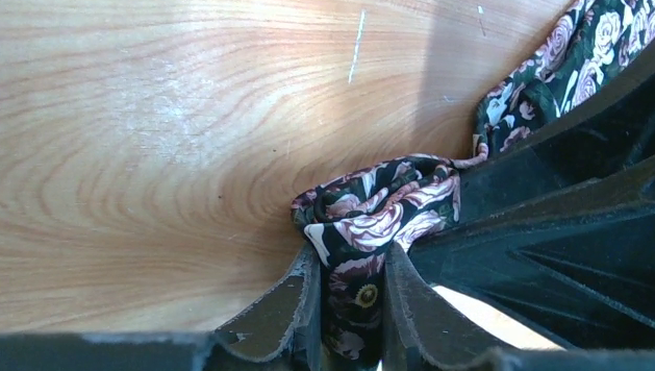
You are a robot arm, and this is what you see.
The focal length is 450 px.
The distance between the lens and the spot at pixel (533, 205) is 12.8 cm.
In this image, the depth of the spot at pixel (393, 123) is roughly 16.9 cm.
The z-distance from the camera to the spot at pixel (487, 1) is 18.7 cm.
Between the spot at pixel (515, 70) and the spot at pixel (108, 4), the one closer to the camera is the spot at pixel (108, 4).
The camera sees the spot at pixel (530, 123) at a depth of 20.0 cm.
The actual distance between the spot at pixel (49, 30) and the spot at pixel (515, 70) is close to 18.3 cm.
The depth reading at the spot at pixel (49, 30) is 9.8 cm.
